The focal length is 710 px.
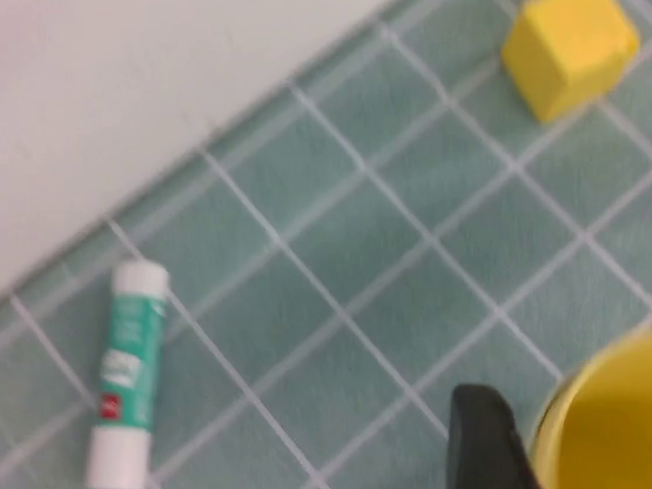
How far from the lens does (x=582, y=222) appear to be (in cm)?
31.0

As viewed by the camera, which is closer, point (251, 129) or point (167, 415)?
point (167, 415)

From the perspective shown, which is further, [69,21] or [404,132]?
[404,132]

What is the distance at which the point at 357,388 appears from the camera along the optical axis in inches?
11.37

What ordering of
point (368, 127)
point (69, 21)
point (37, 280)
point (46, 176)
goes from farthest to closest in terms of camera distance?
point (368, 127), point (37, 280), point (46, 176), point (69, 21)

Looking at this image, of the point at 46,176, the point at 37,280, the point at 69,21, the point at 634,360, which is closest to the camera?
the point at 634,360

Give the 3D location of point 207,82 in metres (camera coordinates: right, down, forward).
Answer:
(-0.050, -0.068, 0.301)

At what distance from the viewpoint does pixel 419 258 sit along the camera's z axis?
12.04 inches

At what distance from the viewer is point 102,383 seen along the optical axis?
0.896 ft

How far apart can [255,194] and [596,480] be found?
177 mm

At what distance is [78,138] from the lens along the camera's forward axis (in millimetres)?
270

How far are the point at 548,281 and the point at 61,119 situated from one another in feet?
0.66

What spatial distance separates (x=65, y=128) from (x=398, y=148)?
0.14 meters

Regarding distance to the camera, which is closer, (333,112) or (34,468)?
(34,468)

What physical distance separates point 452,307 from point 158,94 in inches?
5.80

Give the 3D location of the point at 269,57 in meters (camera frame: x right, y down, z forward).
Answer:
(-0.025, -0.083, 0.319)

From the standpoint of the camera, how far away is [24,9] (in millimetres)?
209

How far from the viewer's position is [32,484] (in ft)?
0.92

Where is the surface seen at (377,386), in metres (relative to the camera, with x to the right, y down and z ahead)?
(0.021, 0.058, 0.289)

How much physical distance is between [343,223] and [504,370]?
0.09 meters

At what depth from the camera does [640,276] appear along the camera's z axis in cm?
30.2

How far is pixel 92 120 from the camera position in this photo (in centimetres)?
26.8

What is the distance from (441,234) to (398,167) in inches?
1.43
